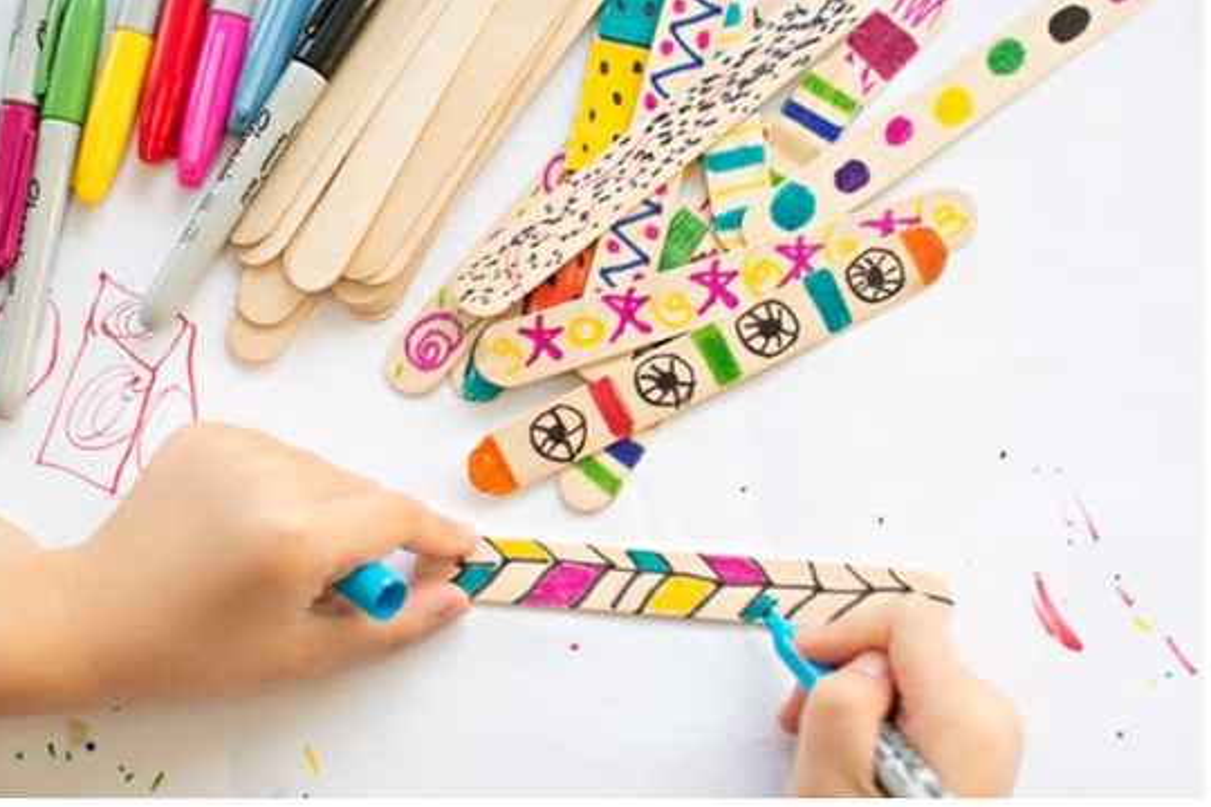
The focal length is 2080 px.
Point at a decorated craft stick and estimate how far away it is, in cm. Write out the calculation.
Pixel: (673, 581)
Edges: (418, 572), (947, 595)
Apparent span = √((947 − 418)² + (595 − 572)²) = 529 px
Real span ≈ 14.6 cm
Depth = focal length × real span ÷ apparent span = 2080 × 14.6 ÷ 529 = 57.4 cm
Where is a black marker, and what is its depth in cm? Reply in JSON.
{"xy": [281, 115], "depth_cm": 59.4}
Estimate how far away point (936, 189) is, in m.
0.586
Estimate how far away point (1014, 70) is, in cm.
58.8
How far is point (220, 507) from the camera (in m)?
0.544
